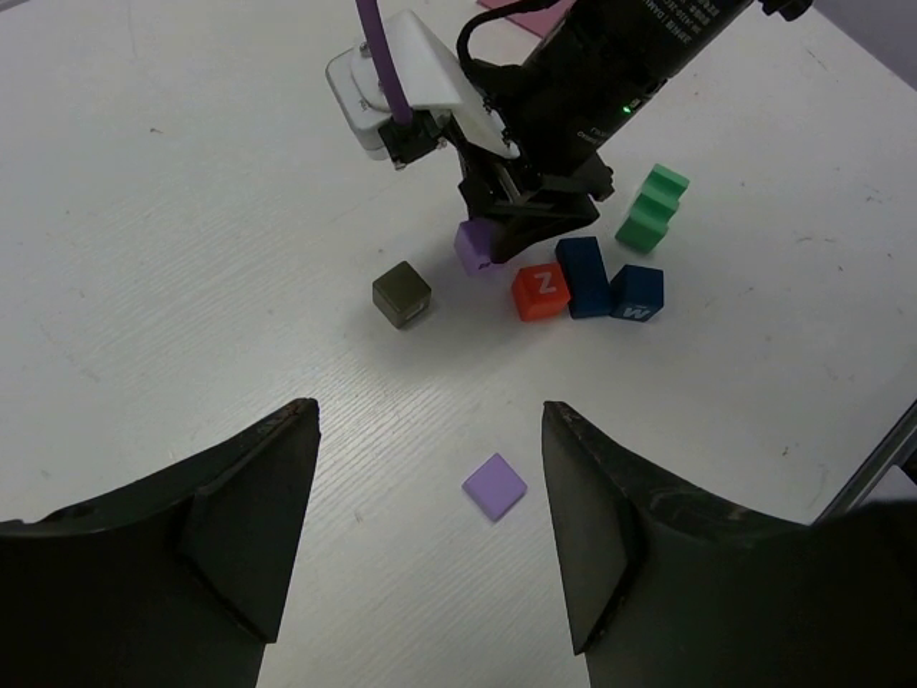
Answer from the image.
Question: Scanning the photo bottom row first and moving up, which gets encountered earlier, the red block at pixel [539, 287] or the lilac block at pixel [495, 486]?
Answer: the lilac block

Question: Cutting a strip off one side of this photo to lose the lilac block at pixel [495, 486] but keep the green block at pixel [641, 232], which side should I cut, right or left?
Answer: left

